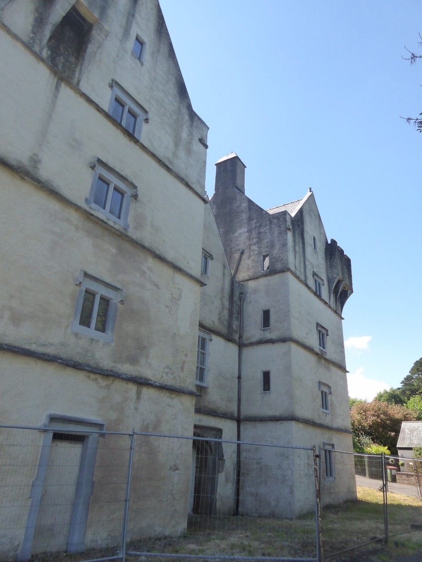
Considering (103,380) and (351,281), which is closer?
(103,380)

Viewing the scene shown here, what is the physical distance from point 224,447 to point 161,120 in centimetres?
1277

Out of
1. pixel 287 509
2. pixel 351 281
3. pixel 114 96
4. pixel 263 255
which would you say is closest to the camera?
pixel 114 96

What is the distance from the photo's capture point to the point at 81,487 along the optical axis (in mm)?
8688

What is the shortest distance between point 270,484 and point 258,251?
1086 cm

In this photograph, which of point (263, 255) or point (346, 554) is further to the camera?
point (263, 255)

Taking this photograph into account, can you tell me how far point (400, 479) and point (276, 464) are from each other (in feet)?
52.8

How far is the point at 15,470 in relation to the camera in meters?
7.50

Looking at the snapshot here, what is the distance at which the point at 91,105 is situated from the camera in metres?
11.0

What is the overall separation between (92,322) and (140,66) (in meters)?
8.71

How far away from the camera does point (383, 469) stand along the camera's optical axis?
10.5 meters

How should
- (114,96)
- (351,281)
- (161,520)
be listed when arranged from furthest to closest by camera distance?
(351,281) > (114,96) > (161,520)

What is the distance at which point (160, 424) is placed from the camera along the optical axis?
10.8 m

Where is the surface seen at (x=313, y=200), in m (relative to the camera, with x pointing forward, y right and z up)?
(25.12, 6.36, 4.99)

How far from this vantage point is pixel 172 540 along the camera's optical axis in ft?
32.7

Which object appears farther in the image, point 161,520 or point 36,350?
point 161,520

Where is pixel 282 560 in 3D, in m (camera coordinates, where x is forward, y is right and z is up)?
(7.46, 1.33, -5.16)

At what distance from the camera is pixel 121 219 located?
11422 mm

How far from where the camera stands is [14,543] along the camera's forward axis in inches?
288

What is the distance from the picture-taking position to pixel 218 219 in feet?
78.3

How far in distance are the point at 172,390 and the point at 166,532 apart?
3.45 metres

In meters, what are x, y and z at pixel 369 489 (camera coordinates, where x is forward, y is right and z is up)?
(24.94, 9.82, -12.91)

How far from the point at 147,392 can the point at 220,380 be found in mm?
7257
